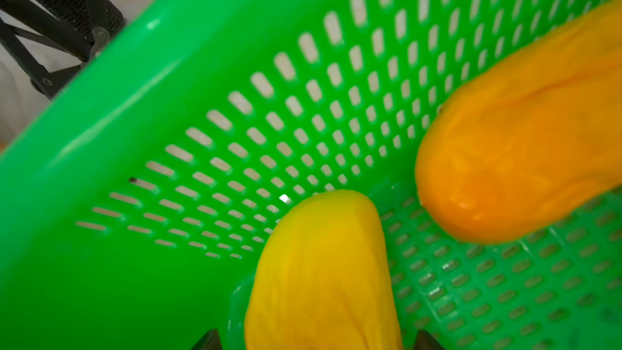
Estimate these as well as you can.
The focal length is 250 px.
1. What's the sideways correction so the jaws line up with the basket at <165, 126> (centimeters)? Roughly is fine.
4 cm left, approximately.
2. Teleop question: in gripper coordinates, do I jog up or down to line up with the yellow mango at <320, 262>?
It's up in the gripper's frame.
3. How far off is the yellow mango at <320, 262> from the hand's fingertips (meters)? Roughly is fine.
About 0.03 m from the yellow mango at <320, 262>.
